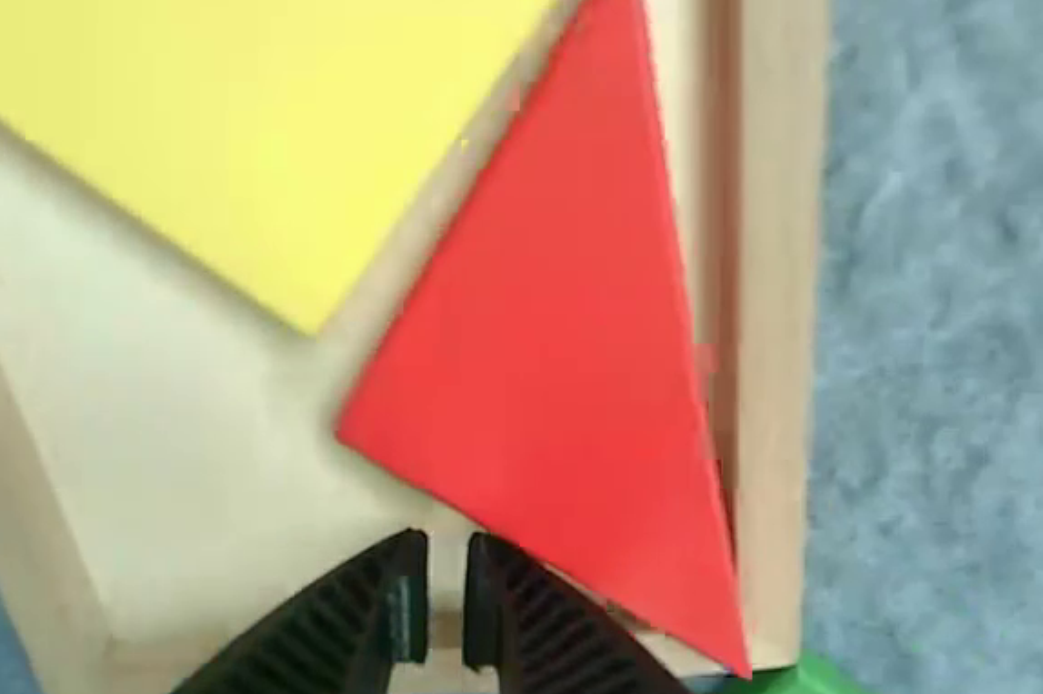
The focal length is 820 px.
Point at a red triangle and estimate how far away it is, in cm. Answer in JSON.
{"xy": [527, 391], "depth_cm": 10.7}
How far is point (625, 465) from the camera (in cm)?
11.1
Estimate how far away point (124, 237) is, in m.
0.107
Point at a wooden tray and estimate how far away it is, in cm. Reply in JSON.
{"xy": [153, 482], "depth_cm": 12.4}
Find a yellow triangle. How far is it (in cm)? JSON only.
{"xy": [266, 111], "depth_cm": 9.3}
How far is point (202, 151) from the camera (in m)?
0.095
